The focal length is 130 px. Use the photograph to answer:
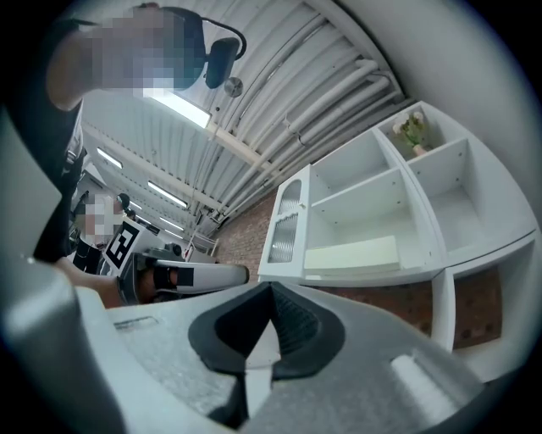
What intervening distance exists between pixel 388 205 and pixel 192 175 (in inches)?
138.68

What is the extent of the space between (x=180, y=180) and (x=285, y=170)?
10.062 ft

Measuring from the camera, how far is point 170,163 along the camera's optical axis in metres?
2.529

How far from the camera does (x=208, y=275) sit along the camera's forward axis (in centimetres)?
10.9

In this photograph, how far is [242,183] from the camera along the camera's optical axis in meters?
2.030

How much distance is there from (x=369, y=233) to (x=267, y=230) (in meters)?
1.135

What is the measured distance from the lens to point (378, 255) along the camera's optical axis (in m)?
0.219

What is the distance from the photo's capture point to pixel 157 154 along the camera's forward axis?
2.329m

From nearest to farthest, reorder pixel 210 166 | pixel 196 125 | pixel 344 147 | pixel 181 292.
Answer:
pixel 181 292 < pixel 344 147 < pixel 196 125 < pixel 210 166

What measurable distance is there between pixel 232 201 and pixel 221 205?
327 millimetres

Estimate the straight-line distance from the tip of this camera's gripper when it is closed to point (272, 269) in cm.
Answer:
51.0

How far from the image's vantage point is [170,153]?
226.7cm

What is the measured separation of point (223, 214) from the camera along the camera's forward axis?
313.8cm

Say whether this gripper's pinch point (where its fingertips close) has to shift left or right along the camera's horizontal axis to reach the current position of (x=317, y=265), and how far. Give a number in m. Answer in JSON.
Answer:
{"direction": "right", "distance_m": 0.134}

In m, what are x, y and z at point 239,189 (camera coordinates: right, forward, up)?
(-0.563, 2.212, 0.484)

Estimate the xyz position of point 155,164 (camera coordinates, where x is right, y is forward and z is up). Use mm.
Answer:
(-3121, 2628, 1424)

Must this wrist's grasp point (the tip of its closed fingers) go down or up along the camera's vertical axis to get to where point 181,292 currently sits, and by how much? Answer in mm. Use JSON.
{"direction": "down", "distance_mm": 22}

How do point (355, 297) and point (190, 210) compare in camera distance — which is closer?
point (355, 297)

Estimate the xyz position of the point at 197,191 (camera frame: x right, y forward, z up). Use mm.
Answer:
(-2056, 3290, 695)

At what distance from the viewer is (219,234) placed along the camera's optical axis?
3698 mm

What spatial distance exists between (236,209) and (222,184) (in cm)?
70.5

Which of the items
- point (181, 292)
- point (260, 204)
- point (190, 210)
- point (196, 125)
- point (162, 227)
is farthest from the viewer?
point (162, 227)

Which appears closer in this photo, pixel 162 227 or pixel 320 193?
pixel 320 193

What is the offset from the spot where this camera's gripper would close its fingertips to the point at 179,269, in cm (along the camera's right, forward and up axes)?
(-8.3, 0.0, 0.0)

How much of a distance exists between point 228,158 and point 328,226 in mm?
2184

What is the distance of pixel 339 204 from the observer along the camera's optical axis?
545mm

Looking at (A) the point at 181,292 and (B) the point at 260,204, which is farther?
(B) the point at 260,204
